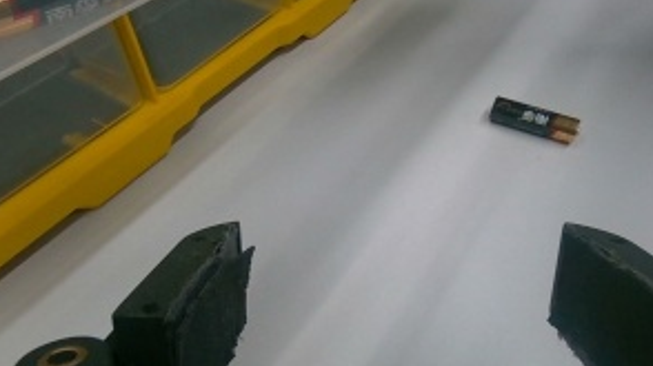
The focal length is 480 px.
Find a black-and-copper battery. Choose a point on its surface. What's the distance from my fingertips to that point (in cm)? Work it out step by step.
Where the fingertips would meet: at (401, 251), depth ~ 11.2 cm
Black-and-copper battery: at (536, 120), depth ~ 27.3 cm
Ahead = object depth - fingertip depth = 27.3 - 11.2 = 16.1 cm
Right of the fingertips ~ 9.2 cm
Down from the fingertips ~ -6.5 cm
Total distance = sqrt(ahead**2 + right**2 + down**2) = sqrt(16.1**2 + 9.2**2 + (-6.5)**2) = 19.6 cm
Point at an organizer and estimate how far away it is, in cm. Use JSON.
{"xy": [52, 123], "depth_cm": 21.7}
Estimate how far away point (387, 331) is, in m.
0.201
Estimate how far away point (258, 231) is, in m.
0.236
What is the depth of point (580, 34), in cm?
35.3
